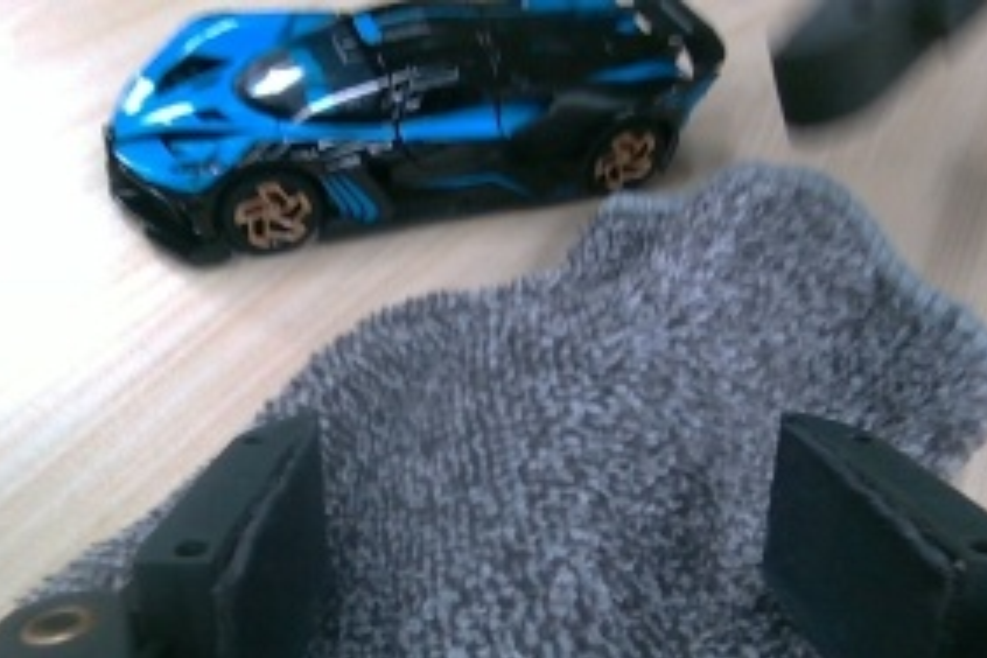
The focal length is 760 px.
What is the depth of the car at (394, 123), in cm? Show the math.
Real span ~ 14.1 cm
Opposite edges: (106, 146), (699, 100)
Span in pixels = sqrt((699 - 106)**2 + (146 - 100)**2) = 595 px
Depth = focal length * real span / span in pixels = 760 * 14.1 / 595 = 18.0 cm
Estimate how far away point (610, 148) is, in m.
0.188
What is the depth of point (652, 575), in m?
0.100
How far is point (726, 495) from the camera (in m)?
0.108
